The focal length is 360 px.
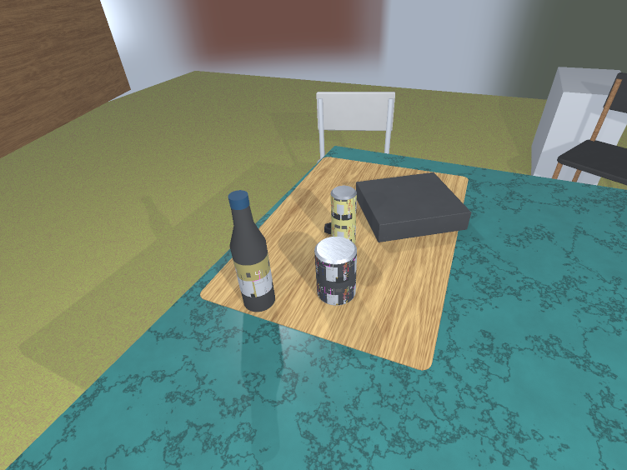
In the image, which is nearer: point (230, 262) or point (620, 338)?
point (620, 338)

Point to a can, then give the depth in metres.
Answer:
(343,212), 0.730 metres

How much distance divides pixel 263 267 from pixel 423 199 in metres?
0.442

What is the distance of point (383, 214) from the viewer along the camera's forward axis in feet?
2.640

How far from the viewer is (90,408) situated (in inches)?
21.00

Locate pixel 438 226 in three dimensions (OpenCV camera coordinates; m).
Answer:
(0.281, -0.020, 0.804)

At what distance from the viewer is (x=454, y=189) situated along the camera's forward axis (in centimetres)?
96.9

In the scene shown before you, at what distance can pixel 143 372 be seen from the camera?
22.72 inches

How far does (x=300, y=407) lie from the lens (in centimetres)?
51.8

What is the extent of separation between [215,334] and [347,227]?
331mm

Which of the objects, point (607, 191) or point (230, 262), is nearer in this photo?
point (230, 262)

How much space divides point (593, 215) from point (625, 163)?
5.141 ft

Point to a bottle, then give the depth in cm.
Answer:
(250, 256), 58.1 cm

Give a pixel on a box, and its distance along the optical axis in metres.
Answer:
(410,207), 0.823 metres

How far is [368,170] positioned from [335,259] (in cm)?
55.0

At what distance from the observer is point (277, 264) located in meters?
0.763

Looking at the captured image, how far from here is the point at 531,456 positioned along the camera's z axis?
17.72 inches

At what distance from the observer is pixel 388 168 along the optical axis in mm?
1083

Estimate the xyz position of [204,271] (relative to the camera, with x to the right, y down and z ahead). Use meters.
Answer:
(-0.636, 0.212, 2.116)

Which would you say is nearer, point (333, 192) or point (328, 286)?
point (328, 286)
